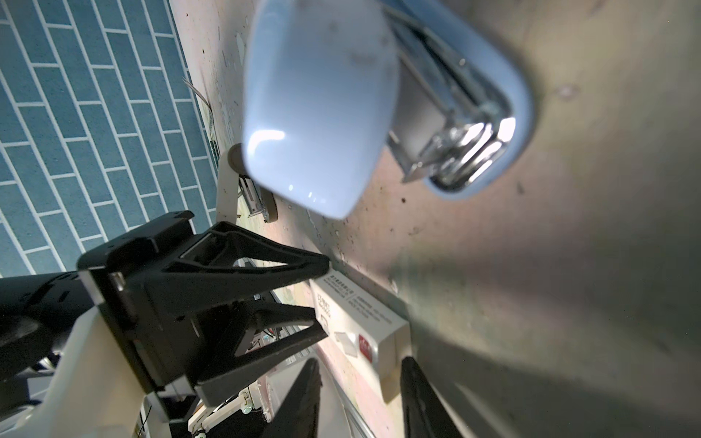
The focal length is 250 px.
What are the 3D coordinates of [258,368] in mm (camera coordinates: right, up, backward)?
(-51, -68, -128)

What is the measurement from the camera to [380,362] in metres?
0.091

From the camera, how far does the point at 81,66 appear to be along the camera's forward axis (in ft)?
1.622

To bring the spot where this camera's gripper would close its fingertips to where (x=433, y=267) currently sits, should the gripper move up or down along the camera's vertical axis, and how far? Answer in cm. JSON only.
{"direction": "up", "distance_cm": 3.9}

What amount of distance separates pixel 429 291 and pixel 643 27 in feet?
0.222

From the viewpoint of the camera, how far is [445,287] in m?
0.075

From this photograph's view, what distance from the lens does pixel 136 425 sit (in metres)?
0.109

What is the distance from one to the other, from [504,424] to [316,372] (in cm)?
5.9

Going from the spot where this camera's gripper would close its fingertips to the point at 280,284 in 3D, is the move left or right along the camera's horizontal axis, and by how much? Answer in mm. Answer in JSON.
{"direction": "left", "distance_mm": 36}

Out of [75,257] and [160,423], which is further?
[75,257]

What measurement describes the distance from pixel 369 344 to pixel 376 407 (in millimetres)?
81

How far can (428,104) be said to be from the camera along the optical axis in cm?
4.4

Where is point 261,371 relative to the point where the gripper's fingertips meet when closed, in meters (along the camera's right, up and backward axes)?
(-0.049, -0.020, -0.036)

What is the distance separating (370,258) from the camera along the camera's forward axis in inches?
4.24

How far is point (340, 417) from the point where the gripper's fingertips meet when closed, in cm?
12.4

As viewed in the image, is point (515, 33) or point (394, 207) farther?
point (394, 207)

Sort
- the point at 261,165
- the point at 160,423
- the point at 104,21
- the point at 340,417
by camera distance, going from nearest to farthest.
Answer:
the point at 261,165 < the point at 160,423 < the point at 340,417 < the point at 104,21

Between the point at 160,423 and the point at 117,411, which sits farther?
the point at 160,423

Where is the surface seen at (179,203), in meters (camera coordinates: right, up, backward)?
(-0.444, 0.060, -0.619)

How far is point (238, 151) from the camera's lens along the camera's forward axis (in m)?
0.209

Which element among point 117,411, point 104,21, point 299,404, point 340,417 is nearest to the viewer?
point 299,404

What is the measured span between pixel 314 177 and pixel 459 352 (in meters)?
0.072

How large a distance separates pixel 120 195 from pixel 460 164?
749mm

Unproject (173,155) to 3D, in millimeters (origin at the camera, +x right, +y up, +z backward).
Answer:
(-442, 167, -597)

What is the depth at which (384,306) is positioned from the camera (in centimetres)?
10.4

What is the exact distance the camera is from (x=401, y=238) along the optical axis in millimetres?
86

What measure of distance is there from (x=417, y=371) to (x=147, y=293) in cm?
11.3
